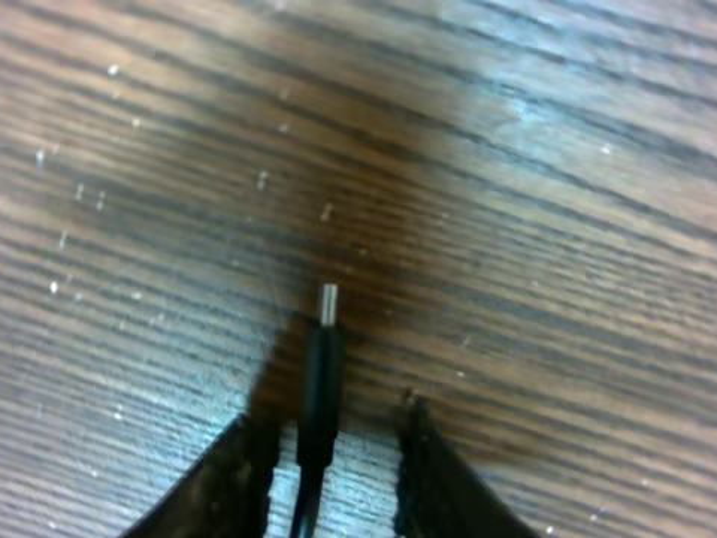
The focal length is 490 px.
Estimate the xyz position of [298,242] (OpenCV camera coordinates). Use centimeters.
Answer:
(-1.1, -0.5, 8.9)

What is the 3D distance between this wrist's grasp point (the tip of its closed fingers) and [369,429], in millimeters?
7

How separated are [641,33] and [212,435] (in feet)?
0.35

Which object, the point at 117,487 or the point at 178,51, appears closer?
the point at 178,51

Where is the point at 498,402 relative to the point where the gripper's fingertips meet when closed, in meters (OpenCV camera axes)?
(0.031, -0.008, 0.000)

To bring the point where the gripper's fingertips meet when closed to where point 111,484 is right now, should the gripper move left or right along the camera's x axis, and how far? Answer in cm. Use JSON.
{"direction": "left", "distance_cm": 5.0}

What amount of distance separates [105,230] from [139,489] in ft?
0.19

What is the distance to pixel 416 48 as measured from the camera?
0.264 feet

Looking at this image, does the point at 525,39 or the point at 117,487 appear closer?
the point at 525,39

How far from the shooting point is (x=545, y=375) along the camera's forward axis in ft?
0.31

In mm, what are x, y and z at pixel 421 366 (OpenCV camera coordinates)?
(12, 19, 94)

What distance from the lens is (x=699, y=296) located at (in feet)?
0.29

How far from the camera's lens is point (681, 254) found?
0.09 meters

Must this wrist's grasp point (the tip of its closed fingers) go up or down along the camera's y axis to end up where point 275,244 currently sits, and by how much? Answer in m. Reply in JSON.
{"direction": "up", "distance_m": 0.039}

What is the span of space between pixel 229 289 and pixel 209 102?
0.111ft

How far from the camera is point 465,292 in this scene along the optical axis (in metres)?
0.09

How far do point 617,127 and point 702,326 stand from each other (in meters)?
0.04

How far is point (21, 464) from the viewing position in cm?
10.3

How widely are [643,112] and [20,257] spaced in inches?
4.57

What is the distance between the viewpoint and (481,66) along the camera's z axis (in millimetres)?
81

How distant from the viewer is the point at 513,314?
0.09 meters

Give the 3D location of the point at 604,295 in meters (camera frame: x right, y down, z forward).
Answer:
(0.045, 0.005, 0.089)

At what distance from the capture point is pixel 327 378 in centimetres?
8.7
